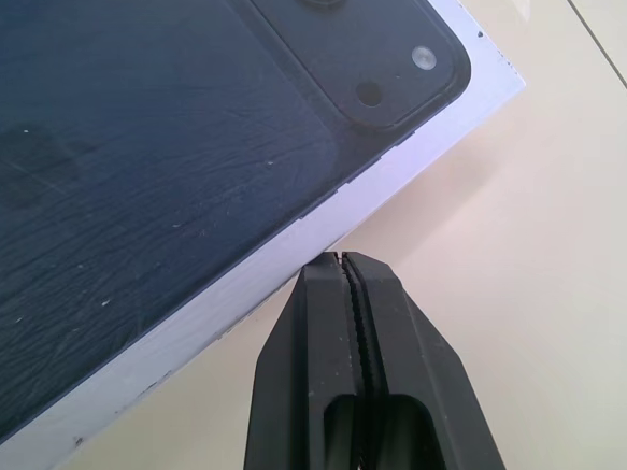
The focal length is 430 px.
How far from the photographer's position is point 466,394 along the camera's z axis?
62mm

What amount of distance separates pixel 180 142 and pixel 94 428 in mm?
59

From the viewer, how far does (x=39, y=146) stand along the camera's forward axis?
3.36 inches

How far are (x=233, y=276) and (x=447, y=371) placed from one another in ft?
0.147

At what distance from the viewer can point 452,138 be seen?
0.108 meters

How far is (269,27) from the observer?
0.103 meters

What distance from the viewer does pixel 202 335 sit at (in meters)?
0.083

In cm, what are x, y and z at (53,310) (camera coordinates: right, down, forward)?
(-4.9, 1.4, 7.8)

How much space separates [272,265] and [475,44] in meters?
0.083

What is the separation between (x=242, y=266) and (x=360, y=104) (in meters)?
0.049

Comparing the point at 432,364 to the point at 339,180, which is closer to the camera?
the point at 432,364

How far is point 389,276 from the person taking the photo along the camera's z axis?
85mm

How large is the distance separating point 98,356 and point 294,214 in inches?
1.89

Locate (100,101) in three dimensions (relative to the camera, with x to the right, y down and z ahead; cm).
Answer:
(-4.6, -2.9, 9.0)

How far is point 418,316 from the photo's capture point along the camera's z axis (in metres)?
0.074

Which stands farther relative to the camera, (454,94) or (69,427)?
(454,94)

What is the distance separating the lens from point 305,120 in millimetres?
99

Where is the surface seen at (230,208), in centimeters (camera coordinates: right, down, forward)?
(-1.8, -0.6, 9.1)

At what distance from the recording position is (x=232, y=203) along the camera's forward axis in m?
0.091

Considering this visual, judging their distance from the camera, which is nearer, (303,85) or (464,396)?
(464,396)

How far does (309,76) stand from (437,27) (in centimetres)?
4.0
